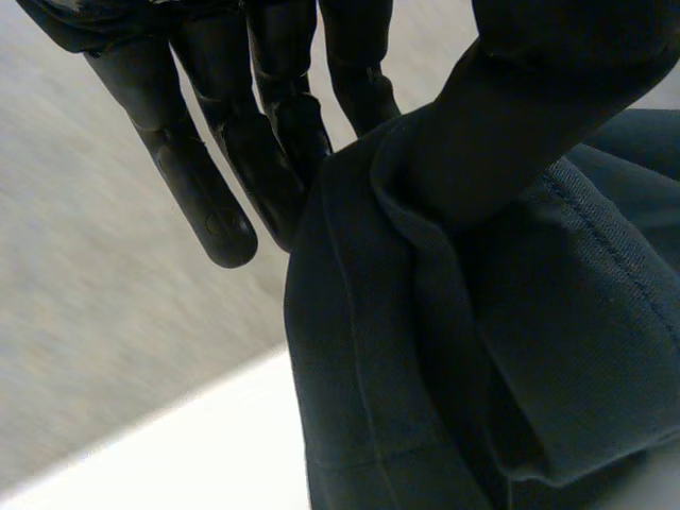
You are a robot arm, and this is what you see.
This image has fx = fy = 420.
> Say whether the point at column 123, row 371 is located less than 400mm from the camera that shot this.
no
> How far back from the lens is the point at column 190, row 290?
I'd say 642mm.
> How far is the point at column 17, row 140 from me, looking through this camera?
About 542mm.
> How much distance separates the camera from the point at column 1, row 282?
It's about 549mm away.
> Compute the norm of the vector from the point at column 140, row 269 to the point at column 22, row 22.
It comes to 348mm.
